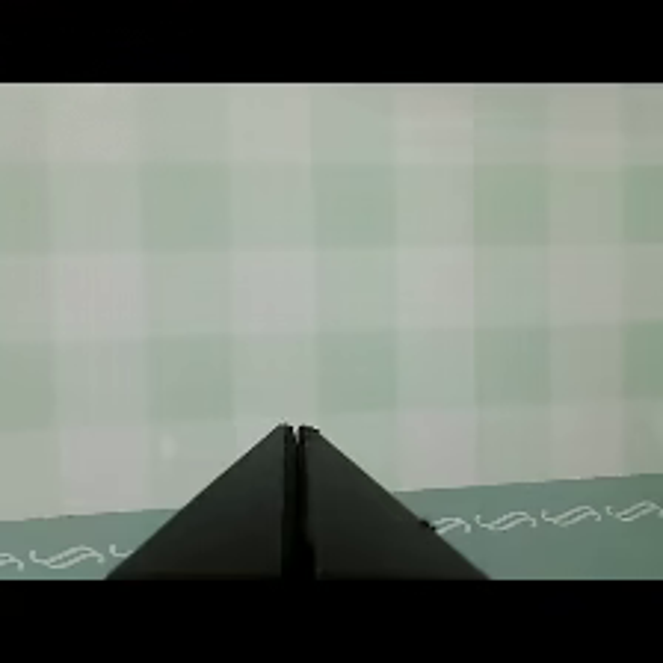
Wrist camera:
Is it more than 200 mm from the camera to the surface at column 184, row 489? Yes or no?
yes

Camera-to-surface at column 330, row 102 range? Roughly is fine.
321 mm

Estimate the camera's range to the surface at column 510, row 498. Roughly is fine.
347 mm

Can you tell how far the surface at column 102, row 409 is from the camera? Roughly is fine.
312 mm

Depth to the surface at column 338, row 306, please. Roughly is fine.
327 mm

I'd like to know the distance between the surface at column 566, row 519 and the surface at column 102, row 409. Roughly is fine.
230 mm

